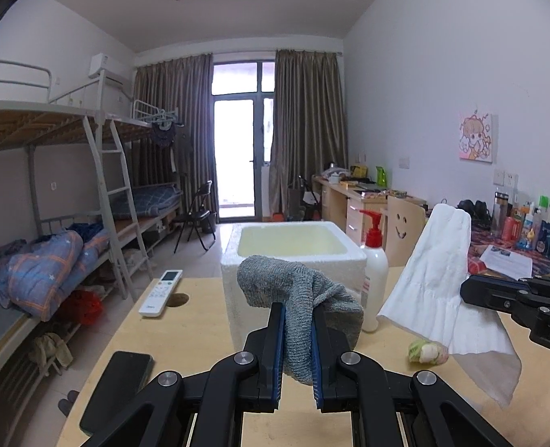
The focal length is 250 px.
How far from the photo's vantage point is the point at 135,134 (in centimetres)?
260.7

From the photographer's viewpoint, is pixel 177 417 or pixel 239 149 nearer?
pixel 177 417

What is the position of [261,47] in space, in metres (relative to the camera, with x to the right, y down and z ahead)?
(-0.276, -2.758, 3.161)

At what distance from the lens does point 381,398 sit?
0.173 ft

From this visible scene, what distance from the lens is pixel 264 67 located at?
3375 mm

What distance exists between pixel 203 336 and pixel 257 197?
354.8 cm

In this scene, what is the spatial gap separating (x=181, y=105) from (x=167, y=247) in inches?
83.40

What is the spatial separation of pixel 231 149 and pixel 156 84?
5.615 ft

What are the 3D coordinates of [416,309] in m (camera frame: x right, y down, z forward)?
(0.093, 0.056, 0.138)

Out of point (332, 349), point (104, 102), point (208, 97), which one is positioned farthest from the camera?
point (208, 97)

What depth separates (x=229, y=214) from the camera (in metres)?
3.926

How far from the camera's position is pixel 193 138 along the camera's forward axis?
11.259 ft

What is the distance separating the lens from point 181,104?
3.271 m

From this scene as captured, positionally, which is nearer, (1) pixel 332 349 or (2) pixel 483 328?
(1) pixel 332 349

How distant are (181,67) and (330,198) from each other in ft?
10.050

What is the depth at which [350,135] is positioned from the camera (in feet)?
10.934

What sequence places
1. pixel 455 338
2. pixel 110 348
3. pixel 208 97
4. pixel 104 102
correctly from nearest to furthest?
pixel 455 338 → pixel 110 348 → pixel 104 102 → pixel 208 97

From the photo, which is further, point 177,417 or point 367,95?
point 367,95

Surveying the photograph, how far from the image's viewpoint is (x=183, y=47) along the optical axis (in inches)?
120.37

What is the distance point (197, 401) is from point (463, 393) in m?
0.358

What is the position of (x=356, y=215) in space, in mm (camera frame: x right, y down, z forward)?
(623, -71, 1844)

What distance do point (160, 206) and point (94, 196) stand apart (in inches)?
37.94

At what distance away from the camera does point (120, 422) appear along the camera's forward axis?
0.042 m
